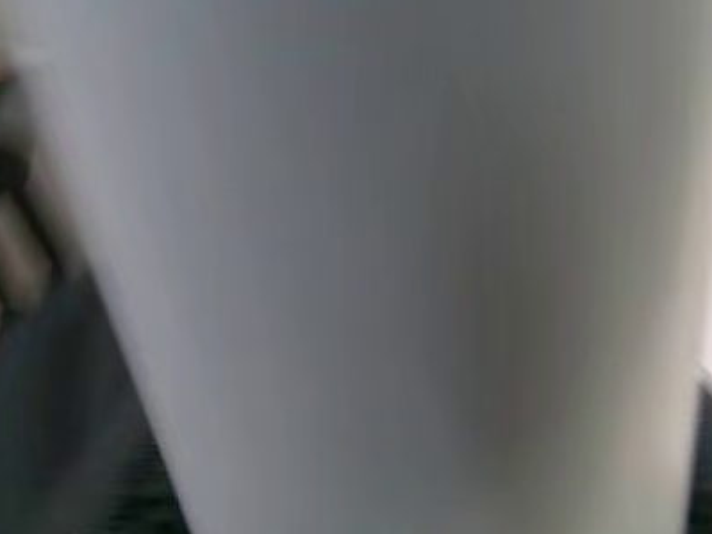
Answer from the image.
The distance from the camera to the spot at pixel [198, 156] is 5.2cm.
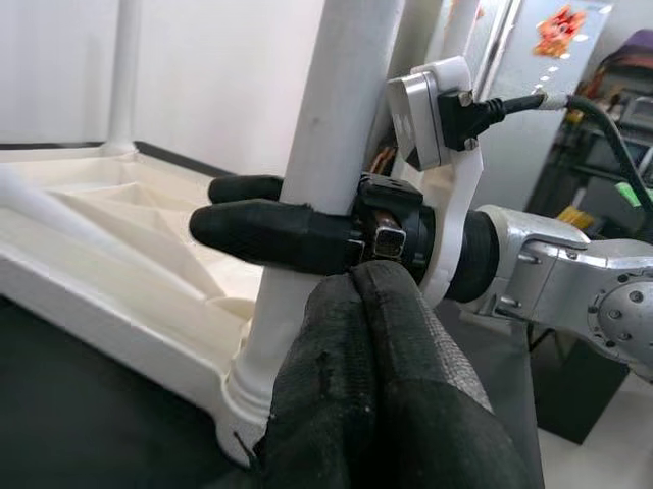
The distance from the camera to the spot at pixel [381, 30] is 14.9cm.
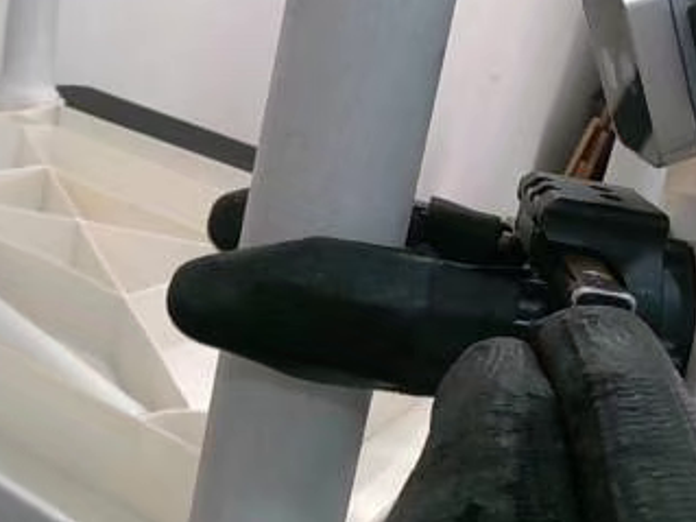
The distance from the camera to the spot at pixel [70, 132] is 46.4cm.
